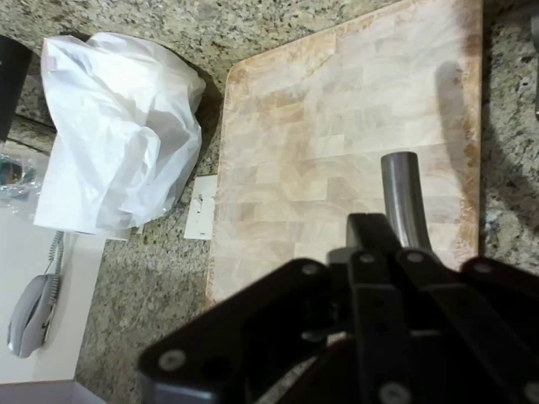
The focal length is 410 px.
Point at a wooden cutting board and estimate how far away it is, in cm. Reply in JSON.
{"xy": [362, 93], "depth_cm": 46.0}
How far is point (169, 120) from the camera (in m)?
0.633
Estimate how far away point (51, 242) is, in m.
1.161
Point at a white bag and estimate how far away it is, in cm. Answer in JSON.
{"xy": [122, 88], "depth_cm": 60.1}
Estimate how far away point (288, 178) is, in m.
0.517
